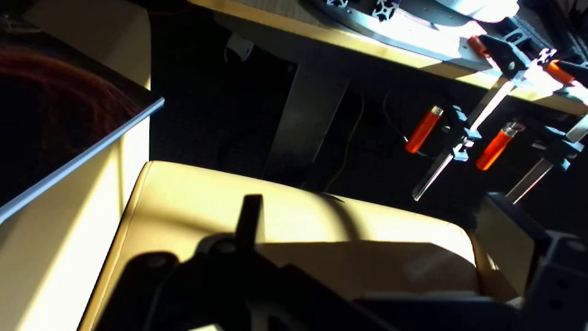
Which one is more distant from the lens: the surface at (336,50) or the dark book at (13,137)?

That would be the surface at (336,50).

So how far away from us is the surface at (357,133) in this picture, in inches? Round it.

Roughly 62 inches.

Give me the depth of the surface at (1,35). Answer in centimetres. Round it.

I'd say 31 centimetres.

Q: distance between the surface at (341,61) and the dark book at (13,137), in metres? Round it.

0.37 metres or so.

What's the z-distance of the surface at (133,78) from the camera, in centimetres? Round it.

The depth is 46 centimetres.

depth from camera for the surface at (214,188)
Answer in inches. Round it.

24 inches from the camera.

